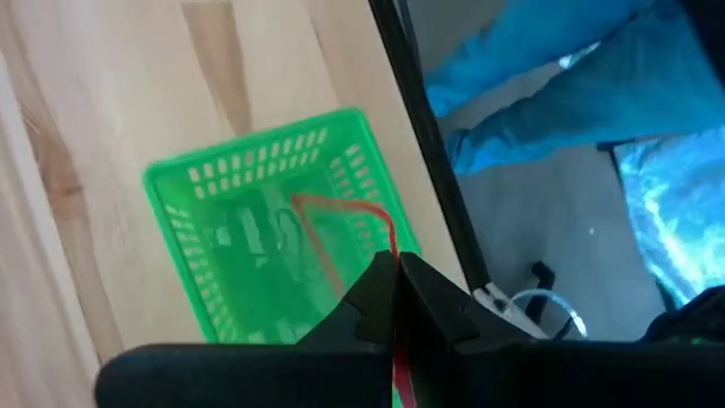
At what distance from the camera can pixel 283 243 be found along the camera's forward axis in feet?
0.754

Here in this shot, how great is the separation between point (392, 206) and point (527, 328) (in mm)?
139

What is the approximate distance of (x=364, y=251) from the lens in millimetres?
242

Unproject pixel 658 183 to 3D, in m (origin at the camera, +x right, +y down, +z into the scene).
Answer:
(1.222, -0.100, 1.509)

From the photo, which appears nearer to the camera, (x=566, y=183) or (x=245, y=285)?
(x=245, y=285)

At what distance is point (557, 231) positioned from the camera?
4.699 feet

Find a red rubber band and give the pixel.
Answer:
[339,215]

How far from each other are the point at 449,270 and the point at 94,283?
0.220 metres

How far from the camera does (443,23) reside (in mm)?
1322

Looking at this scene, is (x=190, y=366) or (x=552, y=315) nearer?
(x=190, y=366)

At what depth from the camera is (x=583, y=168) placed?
5.048ft

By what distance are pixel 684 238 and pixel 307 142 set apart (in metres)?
1.885

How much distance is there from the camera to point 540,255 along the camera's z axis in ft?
4.535

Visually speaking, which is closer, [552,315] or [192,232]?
[192,232]

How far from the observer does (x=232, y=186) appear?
0.711 ft

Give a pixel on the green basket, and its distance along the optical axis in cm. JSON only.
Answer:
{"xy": [266, 245], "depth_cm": 22.6}

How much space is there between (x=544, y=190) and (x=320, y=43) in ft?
4.549

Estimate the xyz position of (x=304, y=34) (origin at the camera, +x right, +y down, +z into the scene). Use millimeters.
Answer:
(-43, -122, 258)

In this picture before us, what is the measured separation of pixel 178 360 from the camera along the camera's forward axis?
35 mm
